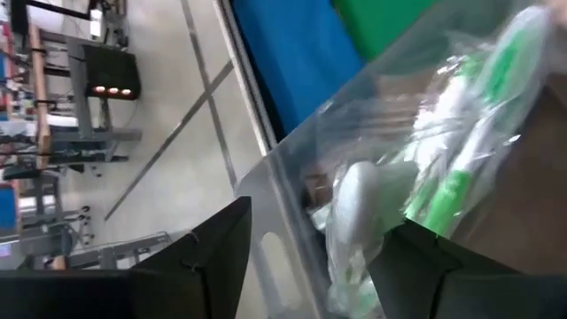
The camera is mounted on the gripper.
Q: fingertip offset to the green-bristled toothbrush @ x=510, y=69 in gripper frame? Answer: 62 mm right, 52 mm up and 0 mm back, relative to the hand.
